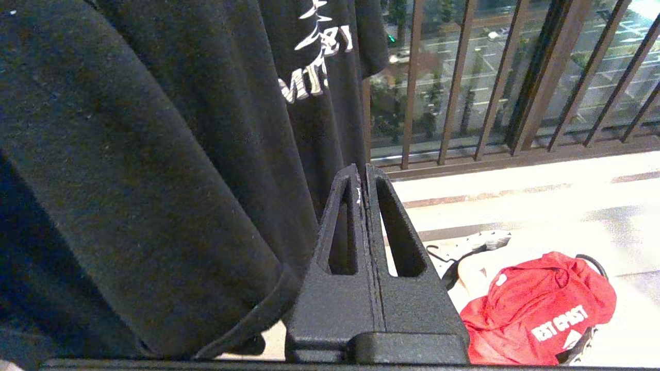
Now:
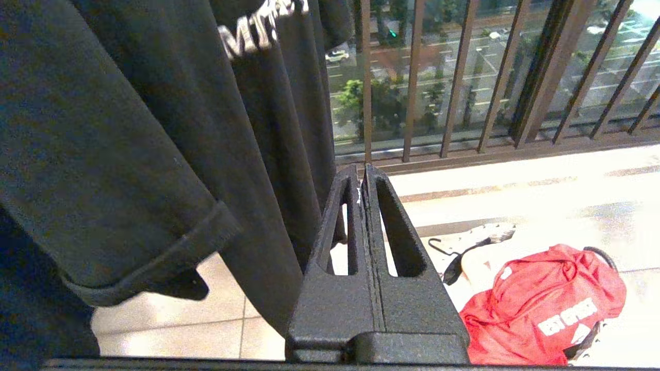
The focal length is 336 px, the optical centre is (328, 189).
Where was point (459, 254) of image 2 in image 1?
[455, 261]
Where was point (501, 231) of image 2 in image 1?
[497, 238]
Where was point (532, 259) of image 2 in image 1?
[526, 266]
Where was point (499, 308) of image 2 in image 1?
[494, 315]
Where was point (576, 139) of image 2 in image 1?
[571, 146]
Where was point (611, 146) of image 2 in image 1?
[604, 153]
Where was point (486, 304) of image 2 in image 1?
[482, 310]
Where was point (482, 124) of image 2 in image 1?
[480, 128]
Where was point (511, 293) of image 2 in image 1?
[505, 300]
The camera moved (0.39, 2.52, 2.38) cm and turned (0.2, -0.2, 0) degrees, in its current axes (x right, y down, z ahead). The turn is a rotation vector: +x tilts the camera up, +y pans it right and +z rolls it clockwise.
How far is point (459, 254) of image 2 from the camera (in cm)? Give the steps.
Same point in image 1: (455, 261)
Lens distortion: small
Corrected for the turn = (455, 261) rotated by (-0.2, 0.2, 0) degrees = (456, 262)
Disparity in y = 262 - 254 = 8 px, too small to triangulate
Depth: about 86.5 cm
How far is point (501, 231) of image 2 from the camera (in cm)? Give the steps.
Same point in image 1: (497, 238)
Lens distortion: small
Corrected for the turn = (497, 238) rotated by (-0.2, 0.2, 0) degrees = (499, 239)
Disparity in y = 239 - 231 = 8 px, too small to triangulate
Depth: about 89.3 cm
